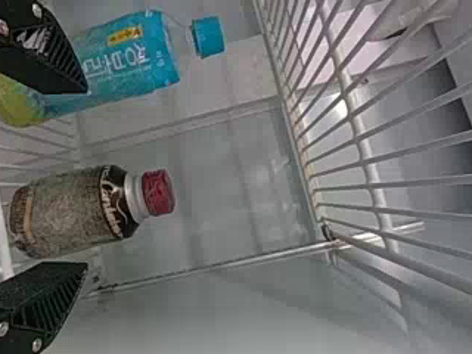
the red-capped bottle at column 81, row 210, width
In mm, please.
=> 62 mm
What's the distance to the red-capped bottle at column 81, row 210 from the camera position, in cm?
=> 24.5 cm
